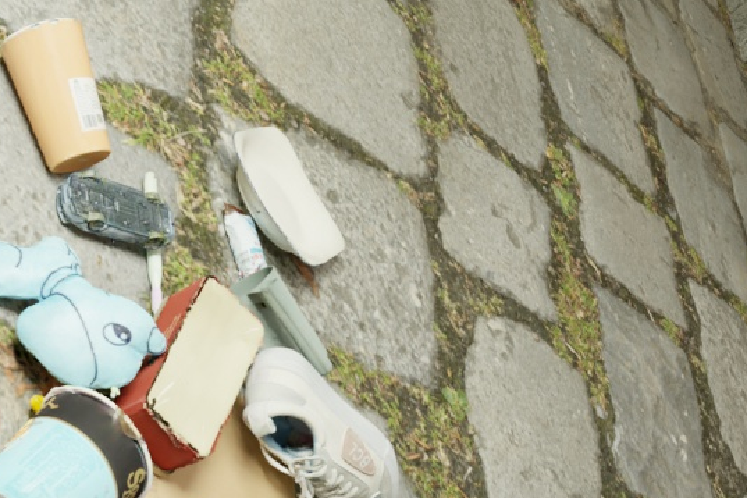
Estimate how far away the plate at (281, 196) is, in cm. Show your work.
Opposite edges: (242, 130), (317, 266)
True size ≈ 16.7 cm
Apparent size = √((317 - 242)² + (266 - 130)²) = 155 px
Focal length ≈ 1280 px
Depth = focal length · true size / apparent size = 1280 · 16.7 / 155 = 137.9 cm
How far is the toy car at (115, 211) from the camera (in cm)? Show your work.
Opposite edges: (57, 196), (175, 229)
True size ≈ 11.3 cm
Apparent size = √((175 - 57)² + (229 - 196)²) = 123 px
Depth = focal length · true size / apparent size = 1280 · 11.3 / 123 = 117.6 cm
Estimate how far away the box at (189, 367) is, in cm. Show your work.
Opposite edges: (236, 296), (153, 464)
True size ≈ 16.3 cm
Apparent size = √((236 - 153)² + (464 - 296)²) = 187 px
Depth = focal length · true size / apparent size = 1280 · 16.3 / 187 = 111.6 cm
